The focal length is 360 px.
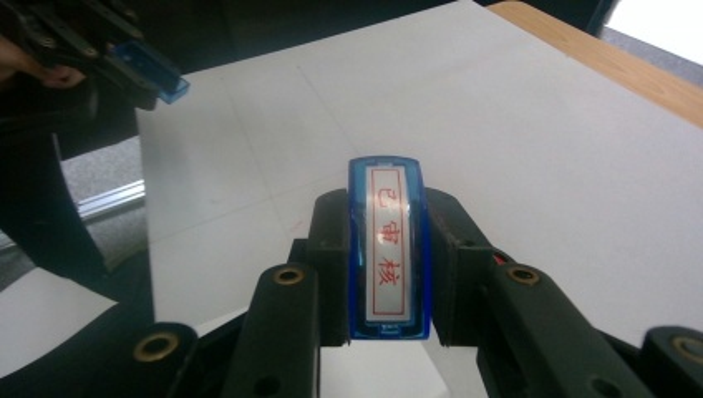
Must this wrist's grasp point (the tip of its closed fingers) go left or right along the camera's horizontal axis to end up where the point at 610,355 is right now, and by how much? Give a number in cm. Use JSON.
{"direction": "right", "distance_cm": 2.8}

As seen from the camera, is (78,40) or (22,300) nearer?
(78,40)

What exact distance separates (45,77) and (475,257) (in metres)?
0.345

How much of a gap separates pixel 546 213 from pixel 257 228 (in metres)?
0.237

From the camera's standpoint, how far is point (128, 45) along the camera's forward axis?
0.879ft

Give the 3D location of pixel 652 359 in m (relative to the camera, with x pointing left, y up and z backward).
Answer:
(-0.047, -0.025, -0.056)

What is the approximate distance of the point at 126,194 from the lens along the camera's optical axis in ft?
4.203

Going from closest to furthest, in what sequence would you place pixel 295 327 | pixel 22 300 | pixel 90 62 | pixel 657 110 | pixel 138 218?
pixel 295 327
pixel 90 62
pixel 22 300
pixel 657 110
pixel 138 218

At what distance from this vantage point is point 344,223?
0.085 metres

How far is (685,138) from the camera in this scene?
13.18 inches

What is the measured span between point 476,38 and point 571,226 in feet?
0.983

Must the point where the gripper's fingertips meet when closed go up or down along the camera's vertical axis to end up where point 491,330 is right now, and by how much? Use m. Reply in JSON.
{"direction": "down", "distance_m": 0.020}

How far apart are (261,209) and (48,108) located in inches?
8.12

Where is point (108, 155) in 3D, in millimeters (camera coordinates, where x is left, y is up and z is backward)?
(961, 172, -1420)

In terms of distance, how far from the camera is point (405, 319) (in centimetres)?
8.3

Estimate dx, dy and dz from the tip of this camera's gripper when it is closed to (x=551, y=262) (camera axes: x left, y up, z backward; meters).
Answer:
(-0.138, -0.041, -0.150)

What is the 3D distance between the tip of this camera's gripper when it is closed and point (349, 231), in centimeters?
3.1

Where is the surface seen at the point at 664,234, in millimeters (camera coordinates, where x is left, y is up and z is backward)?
(-237, -27, -270)

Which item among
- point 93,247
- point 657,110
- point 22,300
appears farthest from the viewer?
point 93,247

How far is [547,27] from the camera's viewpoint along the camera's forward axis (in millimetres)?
502

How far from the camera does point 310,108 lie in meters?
0.400

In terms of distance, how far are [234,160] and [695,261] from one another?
382 mm

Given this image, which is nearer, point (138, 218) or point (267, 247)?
point (267, 247)

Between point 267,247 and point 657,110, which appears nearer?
point 267,247

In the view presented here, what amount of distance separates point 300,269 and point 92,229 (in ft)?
4.624

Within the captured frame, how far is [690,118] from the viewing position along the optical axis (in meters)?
0.359

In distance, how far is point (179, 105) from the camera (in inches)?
16.56
